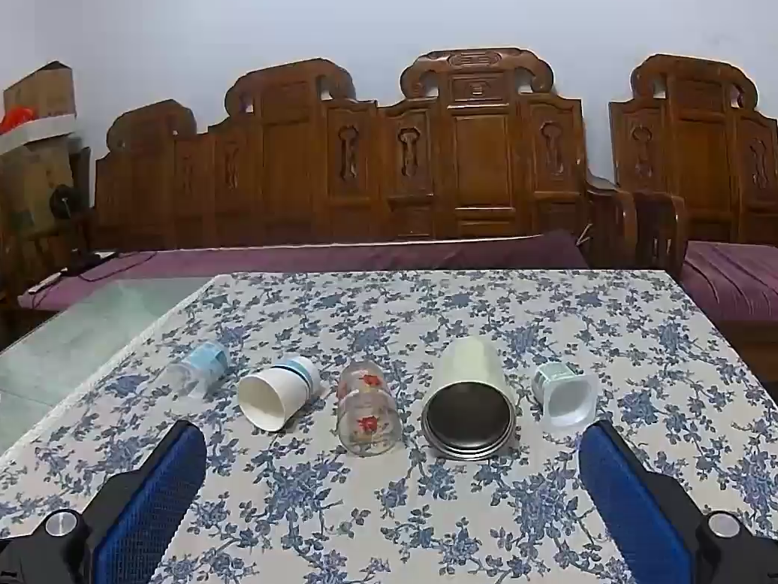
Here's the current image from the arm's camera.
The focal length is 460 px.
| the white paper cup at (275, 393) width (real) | 6.0 centimetres |
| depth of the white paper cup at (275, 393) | 48.3 centimetres |
